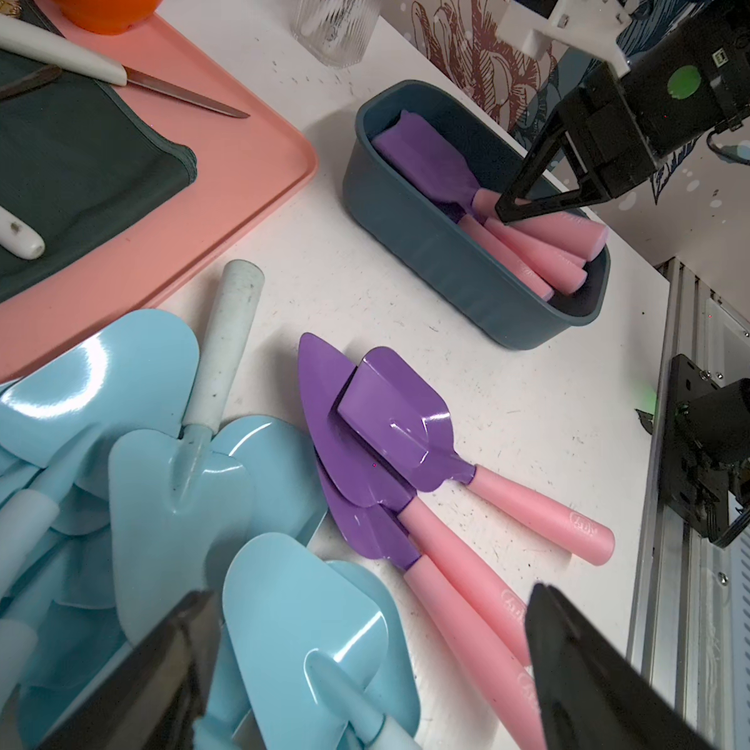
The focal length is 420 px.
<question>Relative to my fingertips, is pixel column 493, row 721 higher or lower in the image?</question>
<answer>Lower</answer>
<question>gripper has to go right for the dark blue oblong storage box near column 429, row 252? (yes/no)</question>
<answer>Yes</answer>
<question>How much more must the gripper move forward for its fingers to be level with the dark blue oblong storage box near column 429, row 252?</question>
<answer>~0.275 m</answer>
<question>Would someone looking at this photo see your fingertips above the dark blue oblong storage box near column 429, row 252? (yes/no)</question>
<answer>No</answer>
